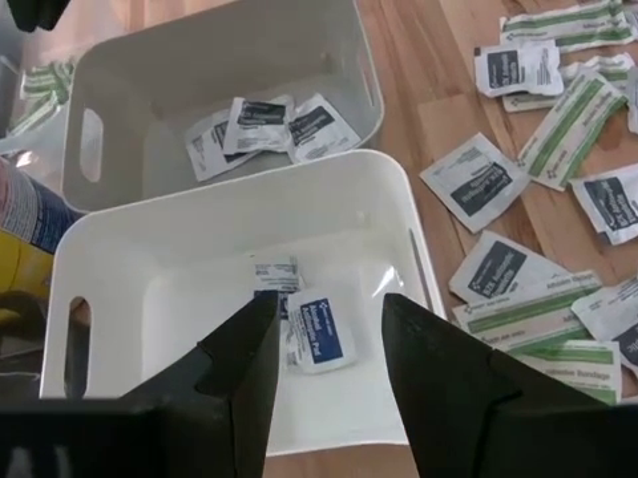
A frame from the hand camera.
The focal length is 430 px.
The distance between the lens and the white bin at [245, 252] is 0.294 metres.
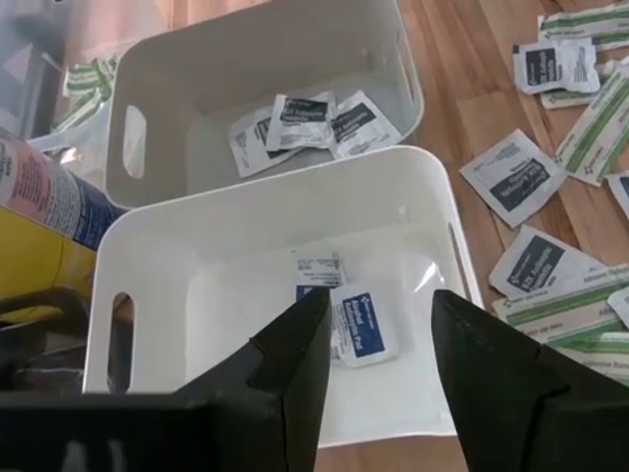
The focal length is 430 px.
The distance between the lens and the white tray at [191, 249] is 0.290 metres.
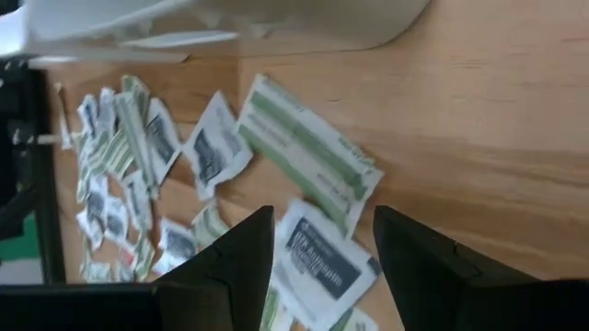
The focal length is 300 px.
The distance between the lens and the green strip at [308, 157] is 0.137 metres.
